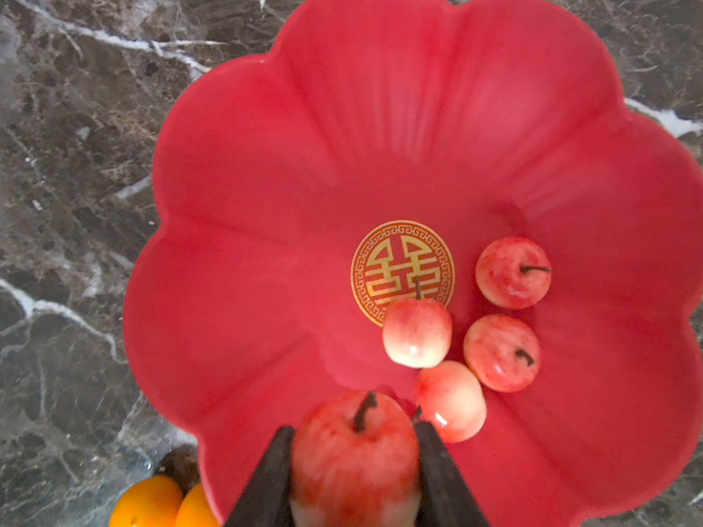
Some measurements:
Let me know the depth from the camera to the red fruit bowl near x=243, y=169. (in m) 0.168 m.
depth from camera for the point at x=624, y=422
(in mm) Estimated at 142 mm.
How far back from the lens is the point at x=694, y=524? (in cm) Its depth is about 17.8 cm.
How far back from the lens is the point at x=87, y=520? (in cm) Maybe 19.1 cm.
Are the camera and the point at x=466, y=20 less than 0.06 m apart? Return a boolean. false
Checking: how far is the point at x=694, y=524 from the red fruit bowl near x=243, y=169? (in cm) Straight line: 30.1 cm.
